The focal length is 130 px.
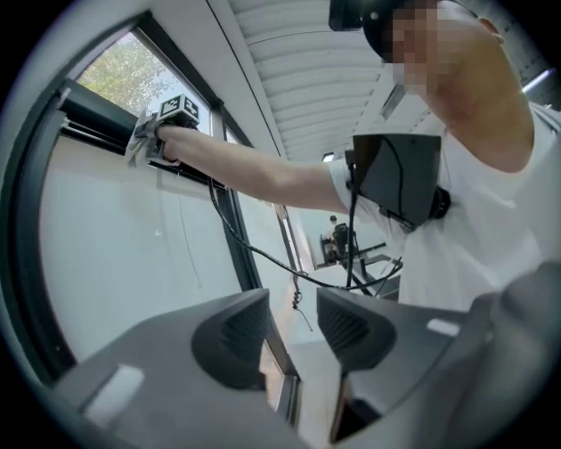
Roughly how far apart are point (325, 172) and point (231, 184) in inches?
7.24

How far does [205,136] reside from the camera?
0.23 metres

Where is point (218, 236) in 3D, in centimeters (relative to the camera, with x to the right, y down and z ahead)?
(-29.9, 5.8, 61.6)

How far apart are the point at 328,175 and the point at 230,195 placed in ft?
1.99

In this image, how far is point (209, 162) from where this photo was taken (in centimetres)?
23.2

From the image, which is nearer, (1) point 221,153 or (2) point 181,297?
(1) point 221,153

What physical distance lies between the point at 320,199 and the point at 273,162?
0.11 meters

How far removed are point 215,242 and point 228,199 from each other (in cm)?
25.0

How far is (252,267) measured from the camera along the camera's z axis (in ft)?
2.25

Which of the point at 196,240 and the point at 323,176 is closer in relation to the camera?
the point at 323,176

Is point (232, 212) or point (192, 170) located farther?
point (232, 212)

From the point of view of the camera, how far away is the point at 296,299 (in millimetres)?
1174

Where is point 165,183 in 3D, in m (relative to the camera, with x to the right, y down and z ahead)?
(-0.410, -0.146, 0.382)

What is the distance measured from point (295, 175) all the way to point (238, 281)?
0.62m

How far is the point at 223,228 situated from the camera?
26.40 inches

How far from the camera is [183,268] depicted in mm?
387

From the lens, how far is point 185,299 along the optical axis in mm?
352

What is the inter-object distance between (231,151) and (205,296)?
0.49m

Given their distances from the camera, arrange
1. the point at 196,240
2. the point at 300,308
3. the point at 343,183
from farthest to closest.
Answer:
1. the point at 300,308
2. the point at 196,240
3. the point at 343,183

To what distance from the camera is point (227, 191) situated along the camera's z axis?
2.314 feet

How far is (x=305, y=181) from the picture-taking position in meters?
0.23

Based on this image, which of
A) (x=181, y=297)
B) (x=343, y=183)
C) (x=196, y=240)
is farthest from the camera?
(x=196, y=240)

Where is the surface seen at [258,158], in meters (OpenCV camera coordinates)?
(-0.041, -0.125, 0.235)
